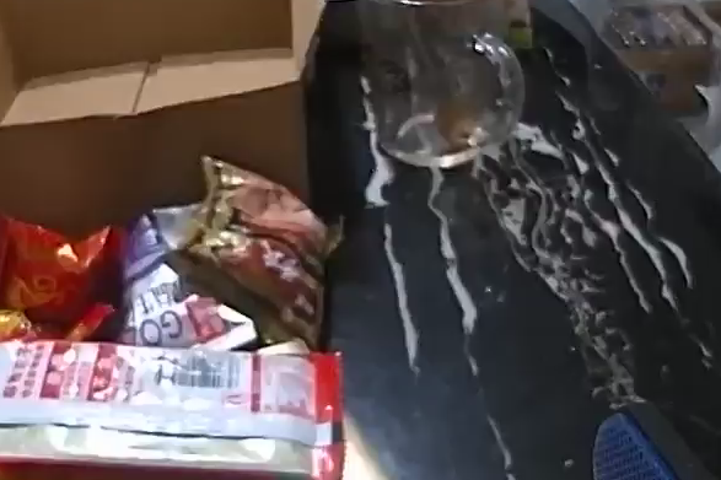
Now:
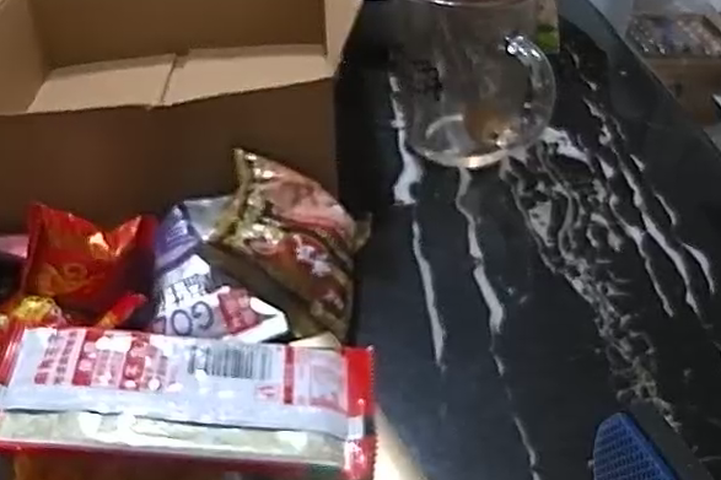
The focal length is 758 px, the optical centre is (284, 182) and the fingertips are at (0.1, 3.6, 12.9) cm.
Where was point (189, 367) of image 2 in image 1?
[156, 377]
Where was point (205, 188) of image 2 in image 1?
[174, 196]
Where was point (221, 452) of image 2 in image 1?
[189, 462]
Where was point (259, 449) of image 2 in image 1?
[227, 458]
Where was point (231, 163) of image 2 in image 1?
[199, 171]
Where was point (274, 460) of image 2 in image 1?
[242, 469]
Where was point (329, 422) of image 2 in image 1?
[297, 429]
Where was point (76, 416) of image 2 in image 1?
[45, 429]
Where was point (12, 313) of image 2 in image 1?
out of view
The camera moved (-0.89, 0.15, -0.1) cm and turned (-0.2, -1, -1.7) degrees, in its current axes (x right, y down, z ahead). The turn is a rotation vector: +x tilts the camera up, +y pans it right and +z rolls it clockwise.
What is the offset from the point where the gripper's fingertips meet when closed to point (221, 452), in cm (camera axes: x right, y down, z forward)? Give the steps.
Same point in image 1: (189, 462)
Lens distortion: too large to triangulate
Depth ≈ 23.1 cm
Right of the camera ≈ -2.0 cm
Down from the camera ≈ 8.6 cm
Offset = (right, down, depth) − fingertips = (-2.0, 8.6, 23.1) − (0.1, 3.6, 12.9) = (-2.1, 5.0, 10.2) cm
Between the fingers? no
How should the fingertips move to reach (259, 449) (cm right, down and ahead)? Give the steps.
Same point in image 1: (227, 458)
Lens distortion: too large to triangulate
Depth ≈ 23.3 cm
Right of the camera ≈ -0.8 cm
Down from the camera ≈ 8.6 cm
Offset = (right, down, depth) − fingertips = (-0.8, 8.6, 23.3) − (0.1, 3.6, 12.9) = (-0.9, 5.0, 10.4) cm
Between the fingers? no
